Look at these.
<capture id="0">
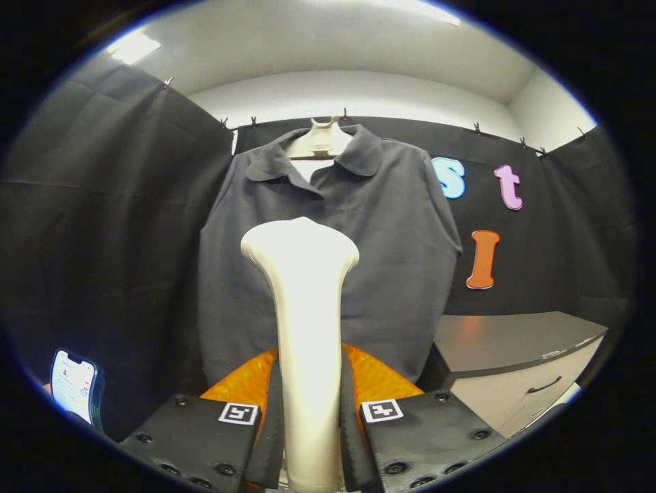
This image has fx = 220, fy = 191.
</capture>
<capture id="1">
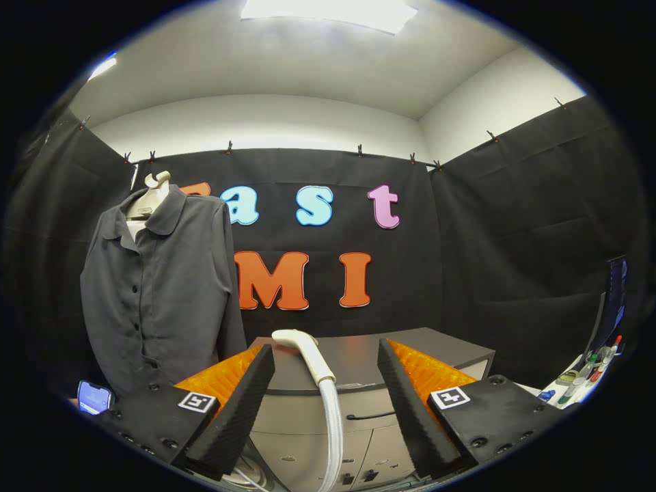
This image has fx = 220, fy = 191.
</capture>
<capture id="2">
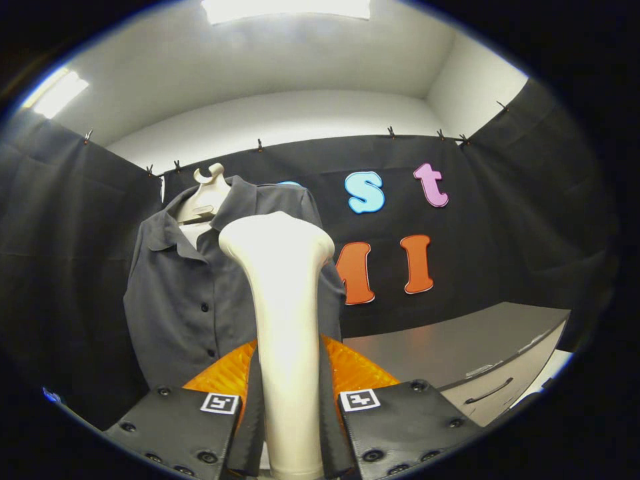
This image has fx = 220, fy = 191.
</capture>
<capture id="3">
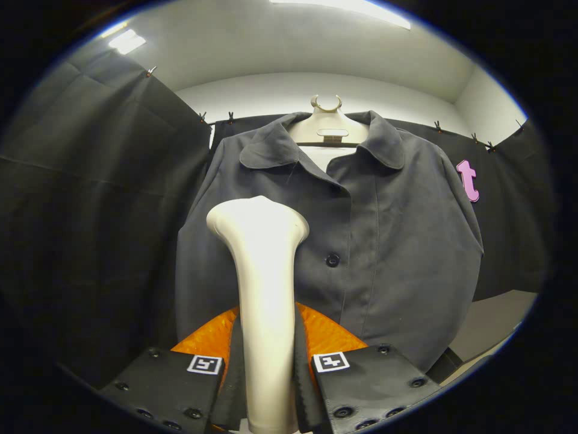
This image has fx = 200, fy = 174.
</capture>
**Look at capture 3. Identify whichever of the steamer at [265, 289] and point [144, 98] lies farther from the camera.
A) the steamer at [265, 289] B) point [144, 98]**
B

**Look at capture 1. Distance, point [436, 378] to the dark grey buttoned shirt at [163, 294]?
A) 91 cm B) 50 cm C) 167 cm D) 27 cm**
B

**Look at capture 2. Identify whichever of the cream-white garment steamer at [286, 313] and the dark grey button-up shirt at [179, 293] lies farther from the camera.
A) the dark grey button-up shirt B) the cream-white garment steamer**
A

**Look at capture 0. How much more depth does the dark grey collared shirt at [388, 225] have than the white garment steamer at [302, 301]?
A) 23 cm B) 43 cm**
A

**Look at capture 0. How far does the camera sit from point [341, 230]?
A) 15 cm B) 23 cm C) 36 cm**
C

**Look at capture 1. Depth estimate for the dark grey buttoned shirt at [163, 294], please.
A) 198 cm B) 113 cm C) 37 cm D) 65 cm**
C

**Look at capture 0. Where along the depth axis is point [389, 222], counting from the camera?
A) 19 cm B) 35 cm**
B

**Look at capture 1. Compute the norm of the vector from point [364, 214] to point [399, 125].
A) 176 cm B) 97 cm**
A

